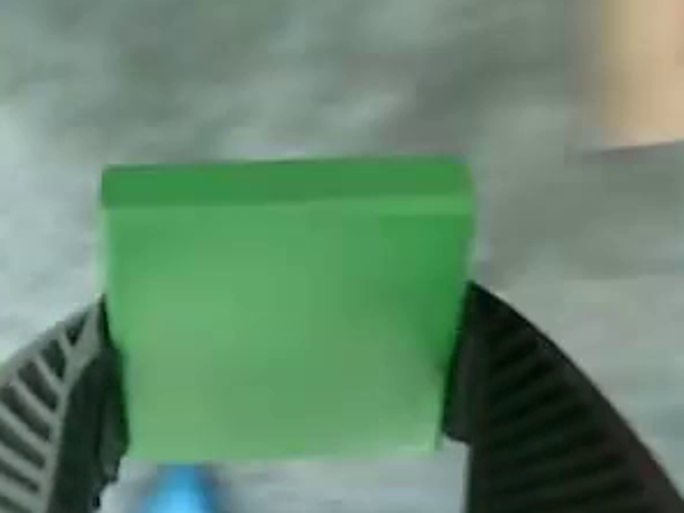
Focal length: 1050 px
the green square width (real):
4 cm
